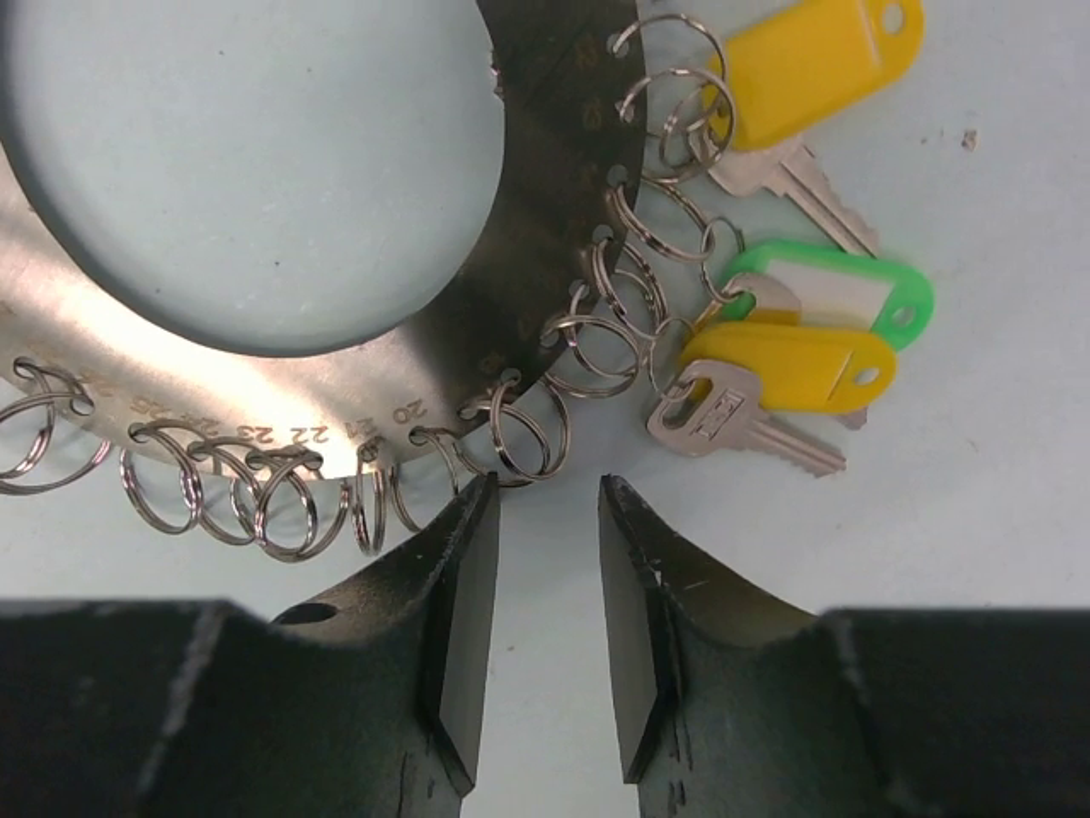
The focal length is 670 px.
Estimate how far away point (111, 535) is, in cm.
14.7
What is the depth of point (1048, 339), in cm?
16.4
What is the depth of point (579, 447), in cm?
15.5
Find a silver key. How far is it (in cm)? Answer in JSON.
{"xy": [728, 418], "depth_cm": 15.6}
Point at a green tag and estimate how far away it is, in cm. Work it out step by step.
Position in the image: (845, 290)
Edges: (821, 323), (841, 251)
Apparent size = sqrt((841 - 821)^2 + (323 - 251)^2) = 75 px
Physical size: about 1.6 cm
Distance from the camera = focal length * physical size / apparent size = 670 * 1.6 / 75 = 14.3 cm
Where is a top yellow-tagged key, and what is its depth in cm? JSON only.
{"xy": [823, 55], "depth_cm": 13.2}
